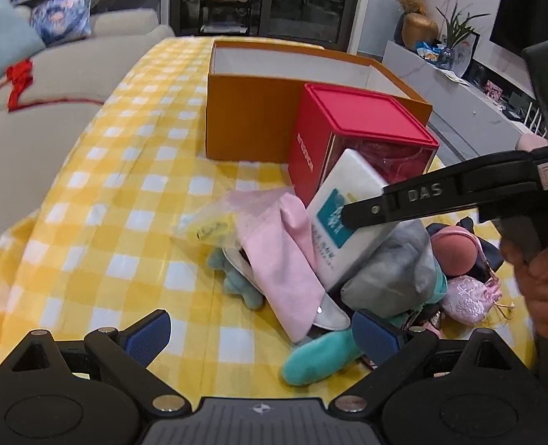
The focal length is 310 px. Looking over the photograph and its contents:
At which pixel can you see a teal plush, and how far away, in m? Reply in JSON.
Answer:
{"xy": [318, 361], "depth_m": 0.198}

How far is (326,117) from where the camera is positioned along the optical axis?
0.264 metres

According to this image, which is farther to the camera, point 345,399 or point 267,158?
point 267,158

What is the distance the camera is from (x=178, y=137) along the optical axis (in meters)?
0.422

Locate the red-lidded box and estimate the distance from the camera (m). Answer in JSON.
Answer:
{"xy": [364, 128], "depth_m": 0.262}

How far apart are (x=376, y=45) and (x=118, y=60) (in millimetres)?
2620

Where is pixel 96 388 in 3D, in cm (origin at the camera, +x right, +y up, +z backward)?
(-4.0, -3.8, -5.5)

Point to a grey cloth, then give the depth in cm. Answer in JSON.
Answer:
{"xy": [388, 269], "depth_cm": 22.1}

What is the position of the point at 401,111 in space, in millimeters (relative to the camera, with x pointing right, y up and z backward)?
(145, 127, -316)

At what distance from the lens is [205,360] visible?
8.22 inches

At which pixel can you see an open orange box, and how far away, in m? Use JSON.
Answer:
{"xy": [251, 116], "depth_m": 0.348}

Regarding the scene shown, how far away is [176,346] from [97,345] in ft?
0.495

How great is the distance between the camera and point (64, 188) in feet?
1.053

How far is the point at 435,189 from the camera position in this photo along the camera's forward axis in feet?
0.441

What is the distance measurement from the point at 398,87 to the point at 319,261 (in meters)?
0.353

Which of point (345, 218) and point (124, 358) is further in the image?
point (345, 218)

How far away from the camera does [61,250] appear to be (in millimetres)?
254

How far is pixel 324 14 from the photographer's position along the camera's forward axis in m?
2.445

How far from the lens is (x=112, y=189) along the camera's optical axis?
0.327 metres

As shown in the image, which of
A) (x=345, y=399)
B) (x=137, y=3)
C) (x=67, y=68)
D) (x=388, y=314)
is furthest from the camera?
(x=137, y=3)

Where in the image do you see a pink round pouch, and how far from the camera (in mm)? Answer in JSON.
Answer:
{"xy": [455, 253], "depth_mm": 269}

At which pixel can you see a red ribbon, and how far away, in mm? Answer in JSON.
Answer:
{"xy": [18, 82], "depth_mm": 543}

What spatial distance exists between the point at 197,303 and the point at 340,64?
48.3cm
